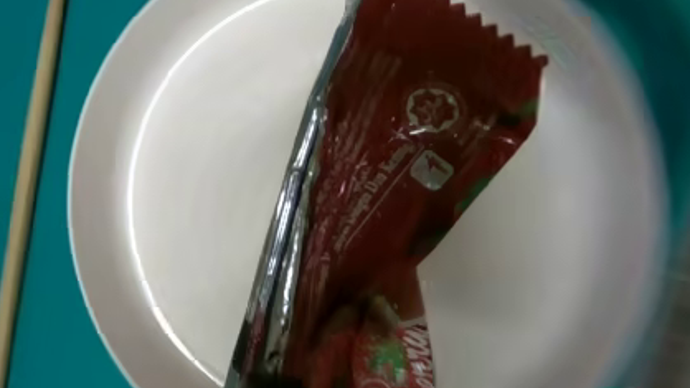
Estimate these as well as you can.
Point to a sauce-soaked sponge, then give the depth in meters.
not in view
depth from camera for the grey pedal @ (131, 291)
not found
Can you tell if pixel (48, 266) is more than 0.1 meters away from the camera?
yep
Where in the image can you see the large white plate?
(174, 194)
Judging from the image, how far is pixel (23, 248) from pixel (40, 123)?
0.055 meters
